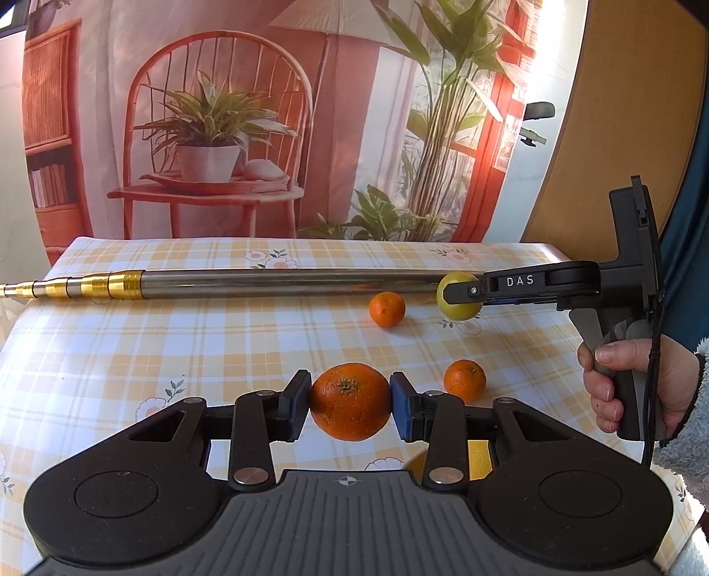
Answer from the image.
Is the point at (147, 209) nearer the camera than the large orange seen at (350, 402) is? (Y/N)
N.
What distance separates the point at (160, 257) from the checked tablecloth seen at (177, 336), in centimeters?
Around 15 cm.
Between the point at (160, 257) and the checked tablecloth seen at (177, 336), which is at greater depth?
The point at (160, 257), by depth.
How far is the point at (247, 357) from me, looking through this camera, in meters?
Roughly 0.27 m.
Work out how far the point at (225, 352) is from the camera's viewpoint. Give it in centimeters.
About 27 cm.
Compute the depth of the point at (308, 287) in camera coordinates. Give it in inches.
Roughly 13 in.
